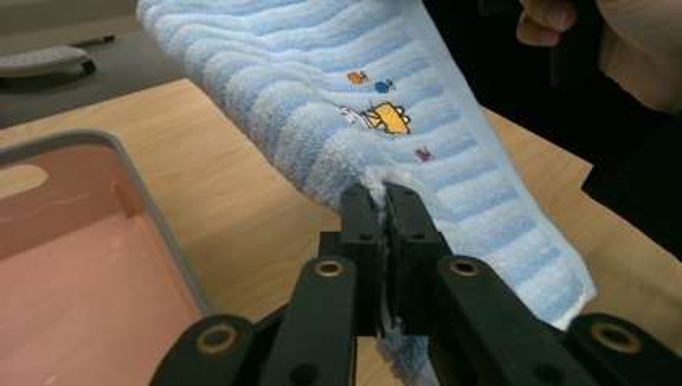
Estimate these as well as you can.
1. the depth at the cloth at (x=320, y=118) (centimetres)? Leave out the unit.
12.9
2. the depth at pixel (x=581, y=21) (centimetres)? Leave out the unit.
18.6
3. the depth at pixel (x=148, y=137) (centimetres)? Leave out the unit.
40.2
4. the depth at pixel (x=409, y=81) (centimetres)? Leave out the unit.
19.9
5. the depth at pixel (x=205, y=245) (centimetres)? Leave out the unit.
30.4
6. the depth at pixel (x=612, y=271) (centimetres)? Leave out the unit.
30.8
